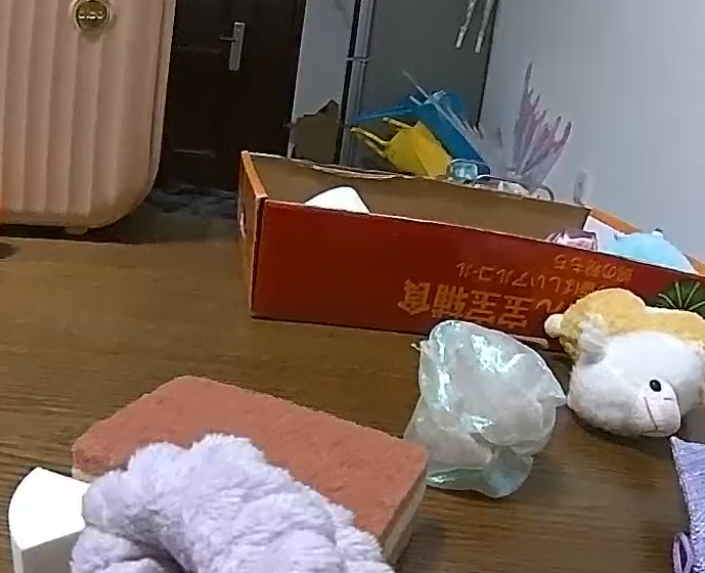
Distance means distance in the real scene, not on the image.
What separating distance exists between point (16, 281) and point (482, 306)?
291 mm

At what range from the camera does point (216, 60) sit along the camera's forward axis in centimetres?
472.3

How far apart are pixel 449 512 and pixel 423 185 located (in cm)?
43.1

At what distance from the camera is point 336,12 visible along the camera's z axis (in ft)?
15.433

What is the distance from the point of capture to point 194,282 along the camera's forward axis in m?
0.496

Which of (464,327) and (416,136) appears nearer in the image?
(464,327)

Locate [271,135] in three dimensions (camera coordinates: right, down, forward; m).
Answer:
(-0.500, -0.990, 4.905)

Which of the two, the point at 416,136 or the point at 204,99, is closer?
the point at 416,136

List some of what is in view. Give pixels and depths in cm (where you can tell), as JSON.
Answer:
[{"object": "door", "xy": [220, 16], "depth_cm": 463.9}, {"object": "terracotta sponge", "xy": [256, 437]}]

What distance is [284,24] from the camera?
4694 millimetres

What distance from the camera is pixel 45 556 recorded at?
0.188 meters

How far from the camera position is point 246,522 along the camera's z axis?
0.123 meters

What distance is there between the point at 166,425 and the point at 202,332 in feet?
0.587

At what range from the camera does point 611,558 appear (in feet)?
0.871

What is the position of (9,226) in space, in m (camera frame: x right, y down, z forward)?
(-0.275, -0.058, 0.582)

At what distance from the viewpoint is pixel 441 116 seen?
104.21 inches

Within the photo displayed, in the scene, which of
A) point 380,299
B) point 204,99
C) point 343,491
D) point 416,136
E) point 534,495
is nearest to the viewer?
point 343,491

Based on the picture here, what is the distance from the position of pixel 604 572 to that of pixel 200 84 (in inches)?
190.08
